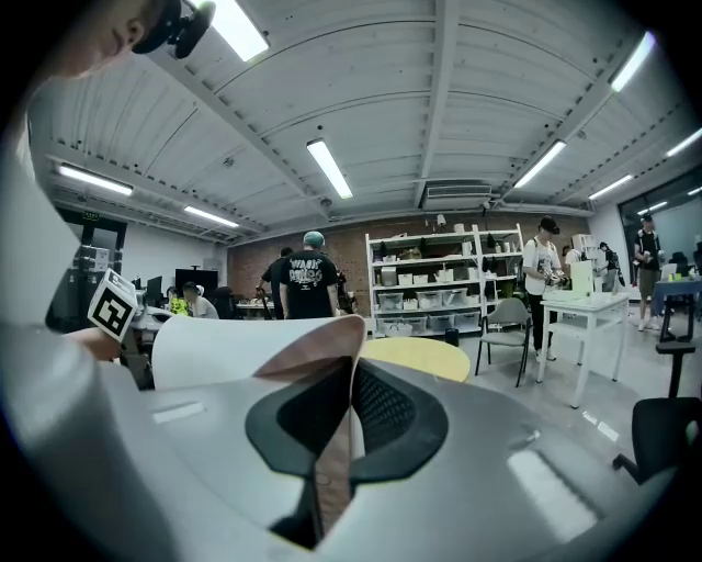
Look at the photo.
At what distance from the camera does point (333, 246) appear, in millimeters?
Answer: 3775 millimeters
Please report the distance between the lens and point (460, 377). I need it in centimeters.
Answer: 48.4 centimeters
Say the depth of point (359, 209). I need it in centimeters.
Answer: 367.9 centimeters
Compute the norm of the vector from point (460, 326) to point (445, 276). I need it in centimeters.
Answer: 91.0 centimeters
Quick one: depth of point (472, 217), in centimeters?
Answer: 305.1 centimeters
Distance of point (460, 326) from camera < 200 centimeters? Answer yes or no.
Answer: No
